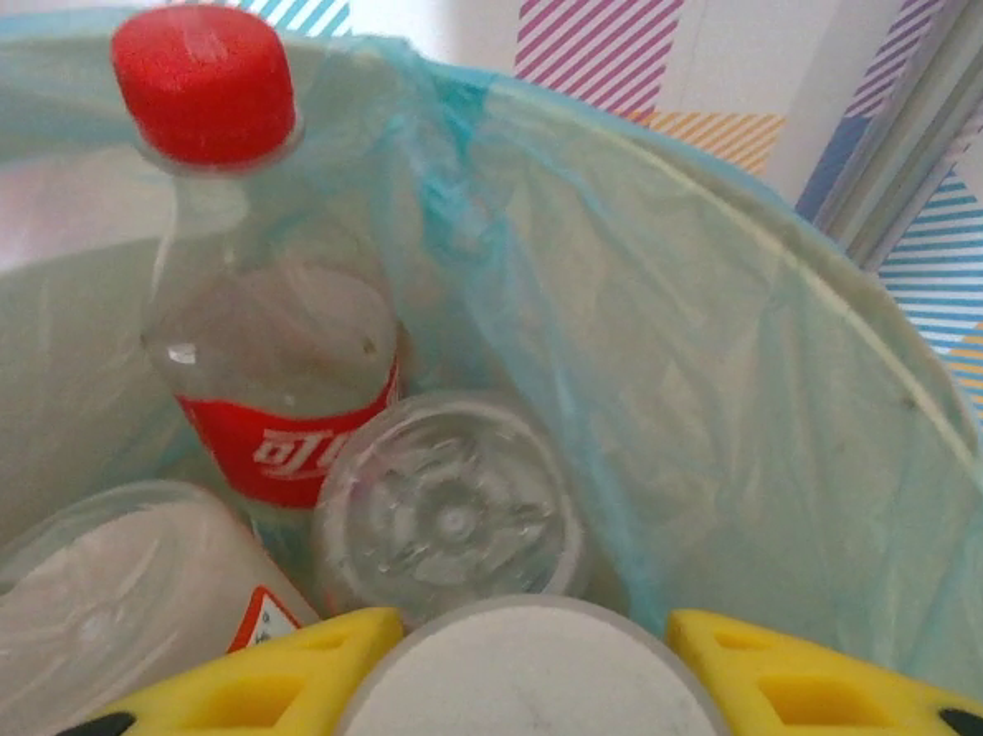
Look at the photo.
If you rotated this photo by 180 degrees, would the white-ended bottle at (529, 726) be the lower of the two, compared with the red-capped bottle at (273, 316)?
Answer:
No.
Filling the blank in 'the red-capped bottle at (273, 316) is to the ___ of the white-ended bottle at (529, 726)', which word makes it true, right or left?
Answer:
Left.
Split the photo with one vertical cut so the red-capped bottle at (273, 316) and the white-ended bottle at (529, 726) land in different parts: is the white-ended bottle at (529, 726) in the left or right part?
Answer:
Right.
In pixel coordinates with the origin at the top-left and y increasing downward, which has the larger y value: the red-capped bottle at (273, 316) or the white-ended bottle at (529, 726)?
Answer:
The white-ended bottle.
Which direction should the red-capped bottle at (273, 316) be pushed, toward the camera or away from the camera, so it ends up the same distance from the lens as the white-ended bottle at (529, 726)?
Answer:
Toward the camera.
